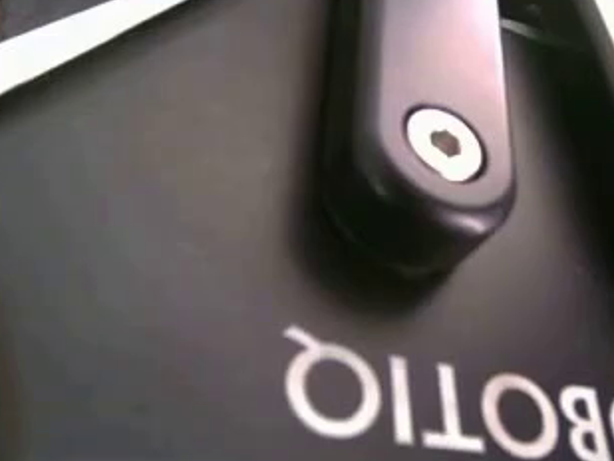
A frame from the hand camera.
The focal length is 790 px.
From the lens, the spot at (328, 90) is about 8.4 centimeters away.
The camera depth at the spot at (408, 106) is 7.6 centimeters.
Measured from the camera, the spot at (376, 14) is 8.4 centimeters away.
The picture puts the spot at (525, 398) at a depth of 7.1 centimeters.
